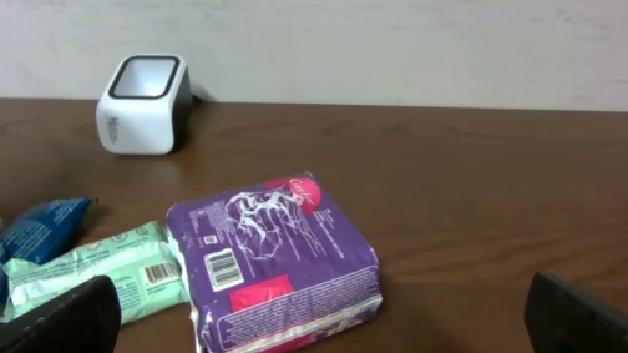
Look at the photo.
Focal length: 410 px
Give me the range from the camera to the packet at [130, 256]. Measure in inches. The packet at [130, 256] appears at a camera distance of 11.4 inches.
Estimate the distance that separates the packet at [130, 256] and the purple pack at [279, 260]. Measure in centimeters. As the crow flies, the packet at [130, 256] to the purple pack at [279, 260] is 11.6 centimeters.
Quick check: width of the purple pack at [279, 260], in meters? To grasp the purple pack at [279, 260], the gripper must open about 0.116 meters.
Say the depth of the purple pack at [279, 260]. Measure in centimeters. In camera coordinates, the purple pack at [279, 260] has a depth of 25.7 centimeters.
